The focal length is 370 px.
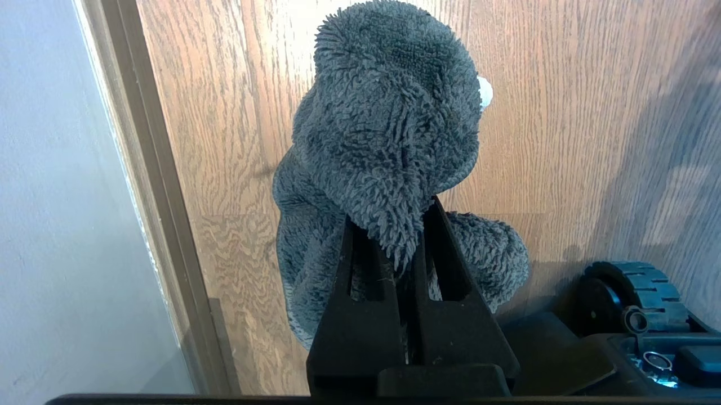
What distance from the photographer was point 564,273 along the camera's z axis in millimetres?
568

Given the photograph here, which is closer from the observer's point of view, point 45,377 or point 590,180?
point 45,377

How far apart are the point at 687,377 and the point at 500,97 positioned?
343 millimetres

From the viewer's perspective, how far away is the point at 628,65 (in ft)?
1.44

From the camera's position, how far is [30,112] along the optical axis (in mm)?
317

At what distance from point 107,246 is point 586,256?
64.1 cm

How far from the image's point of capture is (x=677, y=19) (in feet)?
1.37

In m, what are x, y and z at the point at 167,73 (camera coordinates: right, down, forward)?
(-0.242, -0.166, 0.454)

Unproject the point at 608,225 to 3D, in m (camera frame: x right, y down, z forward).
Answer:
(0.355, 0.026, 0.531)

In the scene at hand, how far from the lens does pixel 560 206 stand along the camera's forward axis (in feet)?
1.71

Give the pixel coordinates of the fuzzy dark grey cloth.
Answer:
(388, 129)

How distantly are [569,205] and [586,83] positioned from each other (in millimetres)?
165

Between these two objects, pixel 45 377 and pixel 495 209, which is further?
pixel 495 209

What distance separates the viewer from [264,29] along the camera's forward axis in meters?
0.43

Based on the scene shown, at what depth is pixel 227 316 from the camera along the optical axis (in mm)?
631

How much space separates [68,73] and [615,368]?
59.0cm

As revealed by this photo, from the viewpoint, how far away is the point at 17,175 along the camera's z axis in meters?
0.31

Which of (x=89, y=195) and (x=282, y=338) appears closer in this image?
(x=89, y=195)
